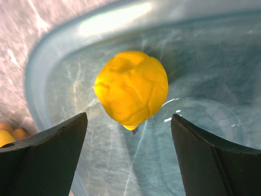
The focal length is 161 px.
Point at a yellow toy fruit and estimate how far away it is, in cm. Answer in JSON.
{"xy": [131, 92], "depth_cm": 12.0}
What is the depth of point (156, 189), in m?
0.259
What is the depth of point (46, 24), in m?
0.183
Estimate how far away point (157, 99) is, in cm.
13.1
